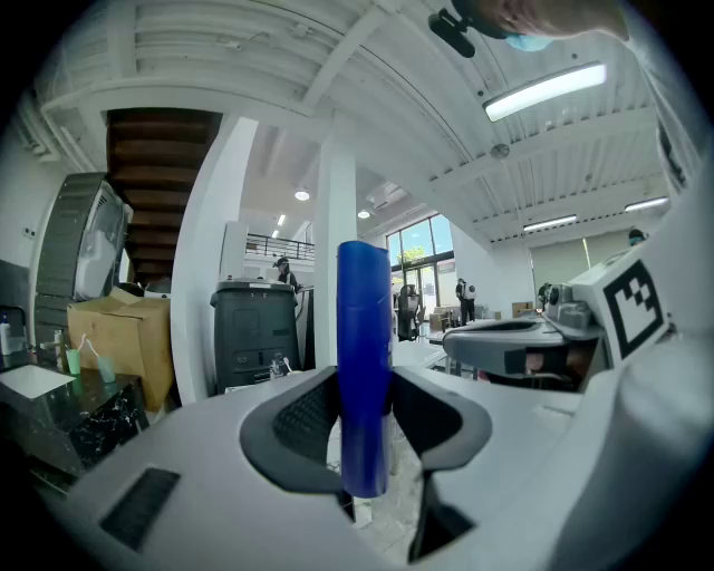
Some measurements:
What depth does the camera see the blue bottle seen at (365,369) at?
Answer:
About 0.08 m.
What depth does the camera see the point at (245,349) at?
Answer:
About 0.89 m.
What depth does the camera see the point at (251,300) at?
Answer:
About 0.95 m.
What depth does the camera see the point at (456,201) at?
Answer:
About 2.59 m.
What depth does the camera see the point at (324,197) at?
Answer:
About 1.10 m.
